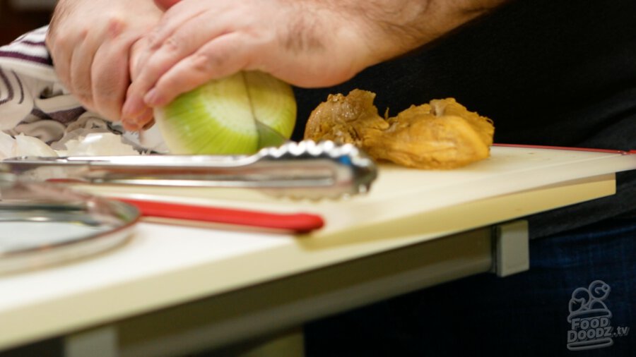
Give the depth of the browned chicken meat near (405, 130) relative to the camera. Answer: 75.3 centimeters
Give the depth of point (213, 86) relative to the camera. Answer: 72.1 centimeters
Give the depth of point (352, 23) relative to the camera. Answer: 74.9 centimeters
